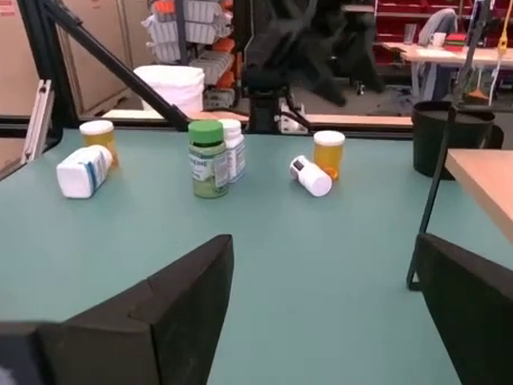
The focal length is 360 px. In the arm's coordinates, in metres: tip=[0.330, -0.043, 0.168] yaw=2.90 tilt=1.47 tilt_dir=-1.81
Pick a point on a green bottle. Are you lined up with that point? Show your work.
Green bottle: at (208, 149)
Going straight down, the gripper lands: below the picture
Error right in the picture: about -0.110 m
Error up in the picture: about 0.338 m
Picture right, in the arm's axes = (cos(yaw), sin(yaw)) = (cos(2.90), sin(2.90)) = (-0.971, 0.239)
Picture up, in the arm's axes = (-sin(yaw), cos(yaw)) = (-0.239, -0.971)
Move = error right * picture right + error up * picture up = -0.110 * (-0.971, 0.239) + 0.338 * (-0.239, -0.971) = (0.026, -0.354) m
Goal = tip + move = (0.330, -0.043) + (0.026, -0.354) = (0.356, -0.397) m
Distance to move = sqrt(0.026^2 + (-0.354)^2) = 0.355 m
Lined up (within 0.02 m)? 0.355 >= 0.02, so no
